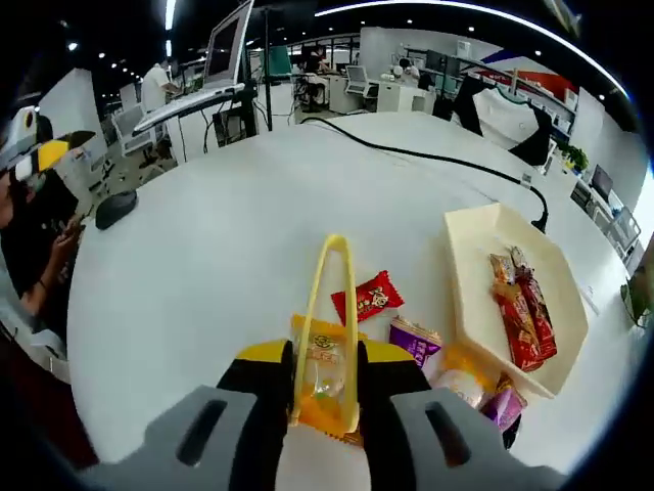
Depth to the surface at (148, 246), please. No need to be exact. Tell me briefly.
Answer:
I'd estimate 0.2 m.
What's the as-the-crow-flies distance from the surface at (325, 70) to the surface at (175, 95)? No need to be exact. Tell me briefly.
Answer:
2.8 m or so.
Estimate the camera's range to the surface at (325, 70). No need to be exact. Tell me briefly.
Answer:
Looks like 3.2 m.
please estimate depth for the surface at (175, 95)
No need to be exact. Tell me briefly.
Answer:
Looks like 2.1 m.
